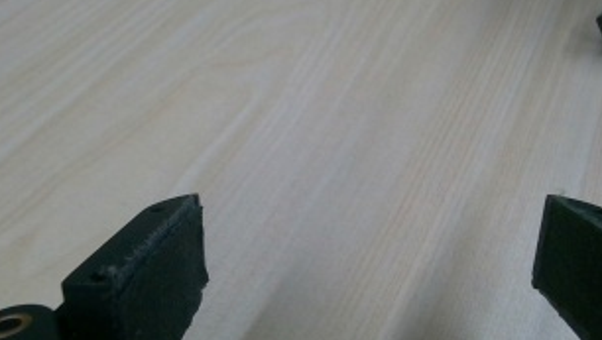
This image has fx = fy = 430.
What's the camera's distance to the spot at pixel (x=520, y=201)? [cm] No need to be exact. Spell it out.
fourteen centimetres
Depth of the spot at pixel (x=207, y=89) from the viewer? [cm] No need to be exact. Spell it out.
eighteen centimetres
Is the spot at pixel (x=341, y=107) less than 30 centimetres out from the lens? Answer yes or no.
yes
Please tell me whether the spot at pixel (x=160, y=213) or the spot at pixel (x=331, y=193) is farther from the camera.
the spot at pixel (x=331, y=193)
How far away does the spot at pixel (x=191, y=162) sit from the point where this was shot? [cm] No need to be exact. Spell it out.
sixteen centimetres
